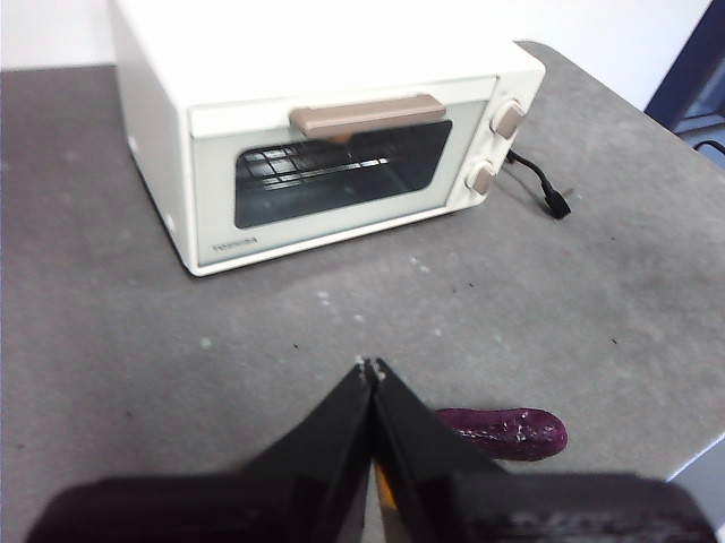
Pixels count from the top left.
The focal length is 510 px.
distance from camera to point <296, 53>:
41.9 centimetres.
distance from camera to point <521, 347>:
53.1 centimetres.
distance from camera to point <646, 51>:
141.0 centimetres.
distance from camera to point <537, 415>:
43.5 centimetres.
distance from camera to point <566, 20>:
114.5 centimetres.
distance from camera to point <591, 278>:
62.9 centimetres.
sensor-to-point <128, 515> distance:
5.2 centimetres.
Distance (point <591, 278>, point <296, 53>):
43.3 centimetres.
